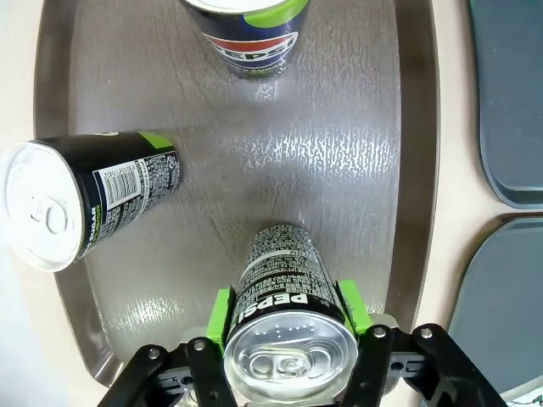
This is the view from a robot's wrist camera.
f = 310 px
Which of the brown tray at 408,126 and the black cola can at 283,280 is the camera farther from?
the brown tray

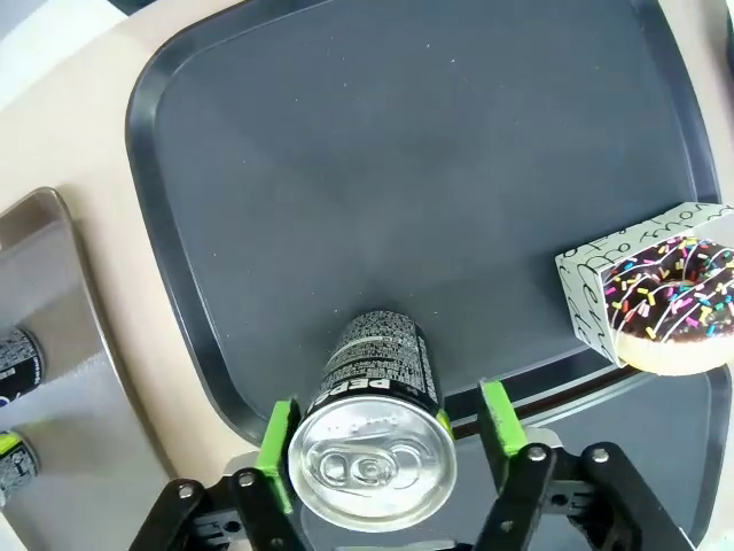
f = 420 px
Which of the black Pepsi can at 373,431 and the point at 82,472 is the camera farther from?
the point at 82,472

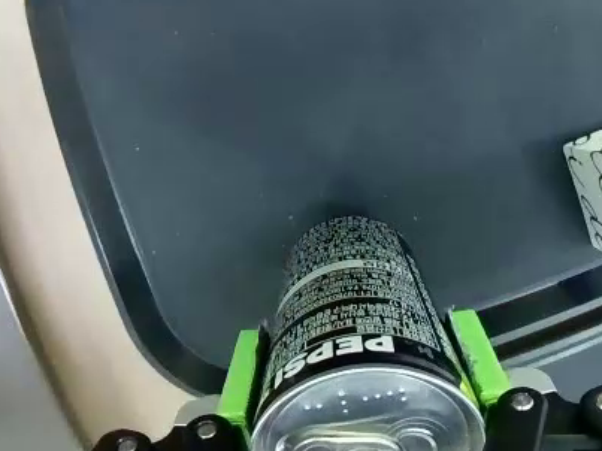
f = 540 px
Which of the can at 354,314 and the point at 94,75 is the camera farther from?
the point at 94,75

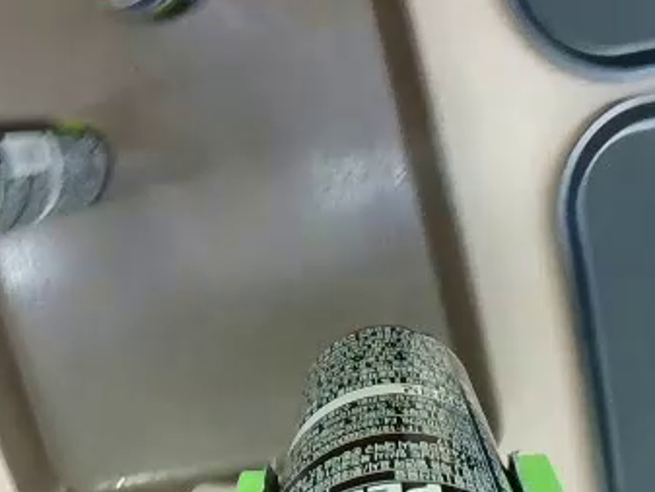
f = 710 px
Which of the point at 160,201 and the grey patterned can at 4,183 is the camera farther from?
the point at 160,201

